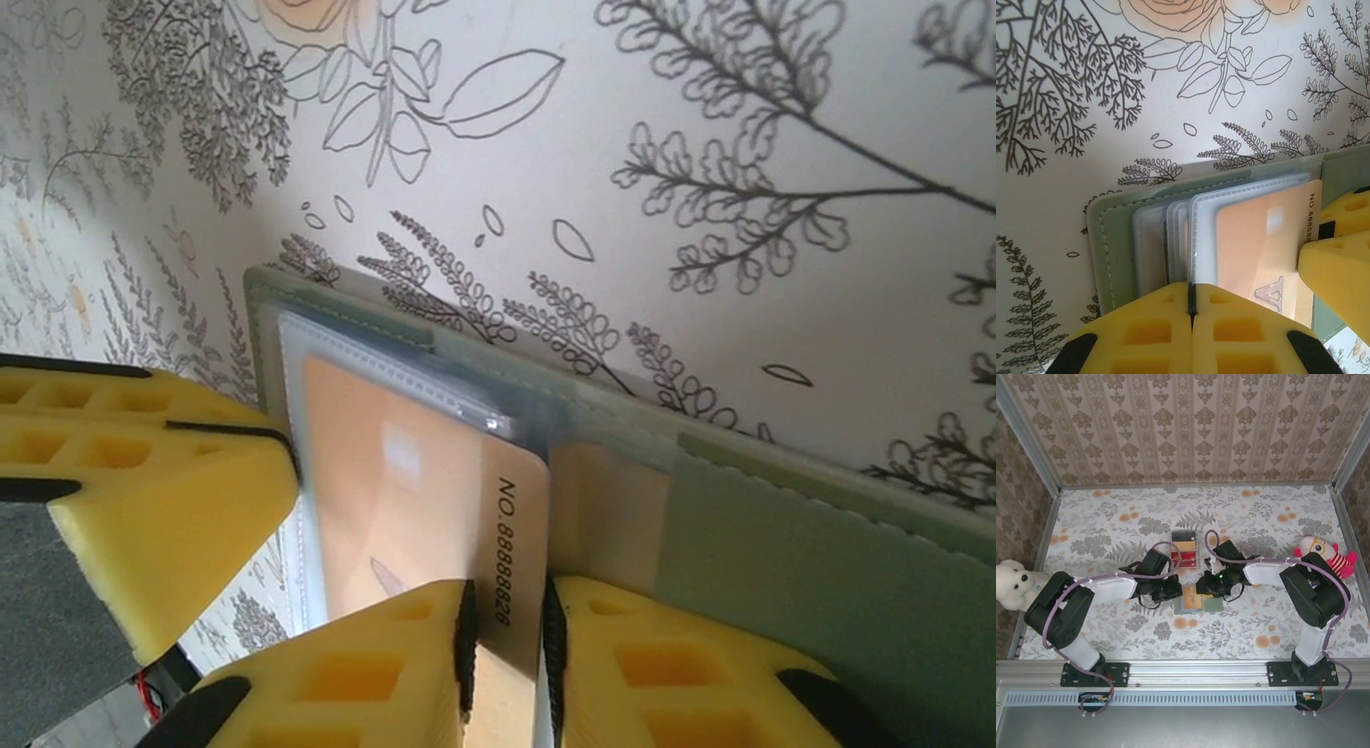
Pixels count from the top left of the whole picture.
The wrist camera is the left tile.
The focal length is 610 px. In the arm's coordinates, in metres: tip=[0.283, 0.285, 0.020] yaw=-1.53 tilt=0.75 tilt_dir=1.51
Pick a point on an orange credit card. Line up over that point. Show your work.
Orange credit card: pixel (407, 485)
Where the gripper would land: (510, 605)
Error right in the picture ≈ -0.025 m
Error up in the picture ≈ 0.012 m
Picture right, in the arm's axes = (cos(yaw), sin(yaw)) = (cos(-1.53), sin(-1.53)) = (0.041, -0.999)
Picture up, in the arm's axes = (-sin(yaw), cos(yaw)) = (0.999, 0.041)
Move = error right · picture right + error up · picture up = -0.025 · (0.041, -0.999) + 0.012 · (0.999, 0.041) = (0.011, 0.025) m
Target = tip + move = (0.283, 0.285) + (0.011, 0.025) = (0.294, 0.310) m
Length of the move = √(0.011² + 0.025²) = 0.027 m
Lined up to begin with (within 0.02 m)? 0.027 ≥ 0.02, so no
